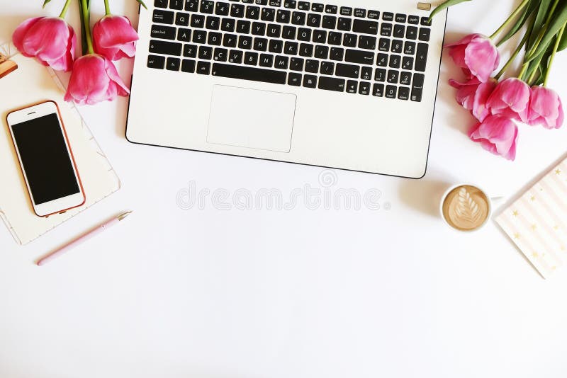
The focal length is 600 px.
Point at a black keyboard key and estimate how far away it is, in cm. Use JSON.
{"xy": [249, 73], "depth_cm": 73.6}
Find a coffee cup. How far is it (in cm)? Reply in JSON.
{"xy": [466, 207], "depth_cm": 75.5}
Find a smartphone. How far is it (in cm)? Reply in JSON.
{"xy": [46, 159], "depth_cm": 75.9}
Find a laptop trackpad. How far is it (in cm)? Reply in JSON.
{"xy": [251, 118], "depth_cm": 74.4}
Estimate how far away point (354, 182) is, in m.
0.770
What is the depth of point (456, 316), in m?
0.781
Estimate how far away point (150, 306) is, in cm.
77.5
